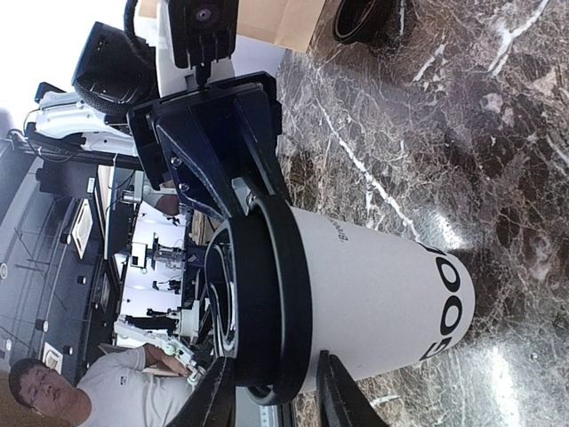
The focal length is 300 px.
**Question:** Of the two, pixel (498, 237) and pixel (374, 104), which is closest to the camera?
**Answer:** Pixel (498, 237).

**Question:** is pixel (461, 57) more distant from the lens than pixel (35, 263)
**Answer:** No.

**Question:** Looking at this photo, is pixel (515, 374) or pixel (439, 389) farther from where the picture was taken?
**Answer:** Pixel (439, 389).

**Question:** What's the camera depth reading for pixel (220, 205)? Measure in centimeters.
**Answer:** Roughly 14.4 cm.

